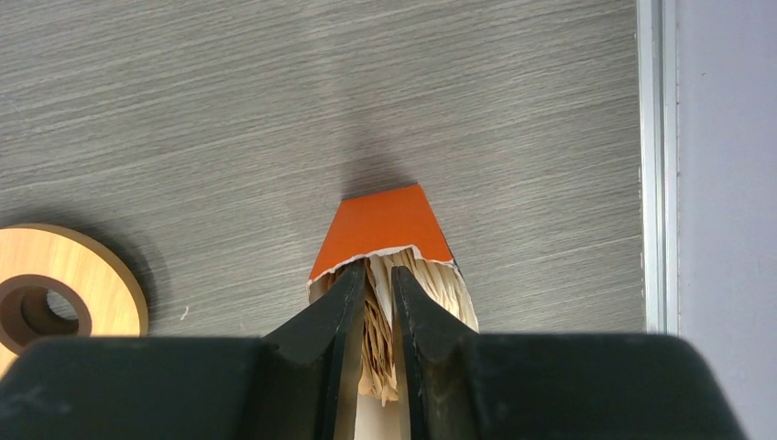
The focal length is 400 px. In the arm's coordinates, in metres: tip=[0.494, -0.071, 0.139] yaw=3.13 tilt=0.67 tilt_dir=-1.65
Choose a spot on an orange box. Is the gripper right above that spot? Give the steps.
Orange box: at (383, 220)
Spot straight below the gripper: (375, 272)
Error right in the image ≈ 0.005 m
Error up in the image ≈ 0.011 m
Image right, in the arm's axes = (cos(yaw), sin(yaw)) = (cos(3.13), sin(3.13)) = (-1.000, 0.012)
Image up, in the arm's axes = (-sin(yaw), cos(yaw)) = (-0.012, -1.000)
Move = error right · image right + error up · image up = 0.005 · (-1.000, 0.012) + 0.011 · (-0.012, -1.000) = (-0.005, -0.011) m
New position = tip + move = (0.494, -0.071) + (-0.005, -0.011) = (0.489, -0.082) m
Length of the move = √((-0.005)² + (-0.011)²) = 0.012 m
Lined up (within 0.02 m)? 0.012 < 0.02, so yes
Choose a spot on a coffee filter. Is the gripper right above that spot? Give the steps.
Coffee filter: at (377, 335)
Spot straight below the gripper: (375, 272)
Error right in the image ≈ 0.000 m
Error up in the image ≈ -0.023 m
Image right, in the arm's axes = (cos(yaw), sin(yaw)) = (cos(3.13), sin(3.13)) = (-1.000, 0.012)
Image up, in the arm's axes = (-sin(yaw), cos(yaw)) = (-0.012, -1.000)
Move = error right · image right + error up · image up = 0.000 · (-1.000, 0.012) + (-0.023) · (-0.012, -1.000) = (0.000, 0.023) m
New position = tip + move = (0.494, -0.071) + (0.000, 0.023) = (0.494, -0.048) m
Length of the move = √(0.000² + 0.023²) = 0.023 m
Lined up (within 0.02 m)? 0.023 ≥ 0.02, so no
